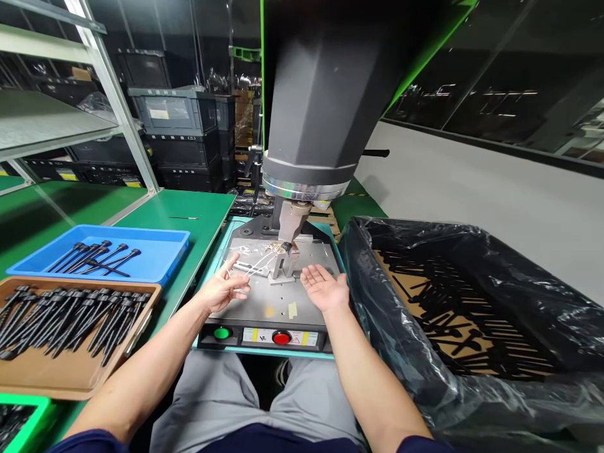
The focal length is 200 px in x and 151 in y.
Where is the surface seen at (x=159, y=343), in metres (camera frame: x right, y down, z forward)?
(-0.232, 0.255, 0.291)

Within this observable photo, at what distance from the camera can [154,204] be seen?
864 mm

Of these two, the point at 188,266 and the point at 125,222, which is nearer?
the point at 188,266

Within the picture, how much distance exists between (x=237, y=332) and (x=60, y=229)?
54.10 inches

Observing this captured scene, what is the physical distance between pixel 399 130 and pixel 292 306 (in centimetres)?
230.6

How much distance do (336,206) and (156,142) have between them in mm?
2397

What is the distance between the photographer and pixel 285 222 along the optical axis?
41.2cm

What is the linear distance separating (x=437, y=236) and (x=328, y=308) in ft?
2.215

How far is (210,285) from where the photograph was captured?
14.67 inches

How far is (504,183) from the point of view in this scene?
2166mm

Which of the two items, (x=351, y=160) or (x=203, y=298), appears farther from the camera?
(x=203, y=298)

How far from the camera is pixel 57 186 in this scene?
0.845 metres

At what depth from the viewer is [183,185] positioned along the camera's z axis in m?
1.414

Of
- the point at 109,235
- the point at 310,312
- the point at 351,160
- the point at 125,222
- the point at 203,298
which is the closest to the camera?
the point at 351,160

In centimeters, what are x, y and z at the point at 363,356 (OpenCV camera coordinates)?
(10.7, 31.3, 39.1)

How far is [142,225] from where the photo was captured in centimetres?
68.1

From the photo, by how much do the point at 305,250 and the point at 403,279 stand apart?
41.6 centimetres

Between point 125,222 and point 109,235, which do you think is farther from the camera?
point 125,222

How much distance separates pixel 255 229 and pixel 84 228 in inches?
23.73

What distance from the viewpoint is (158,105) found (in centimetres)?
99.9

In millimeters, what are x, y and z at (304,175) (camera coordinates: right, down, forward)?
(1, -91, 277)

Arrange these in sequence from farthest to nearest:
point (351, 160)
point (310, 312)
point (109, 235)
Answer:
point (109, 235), point (310, 312), point (351, 160)

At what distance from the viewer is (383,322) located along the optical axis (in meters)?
0.526
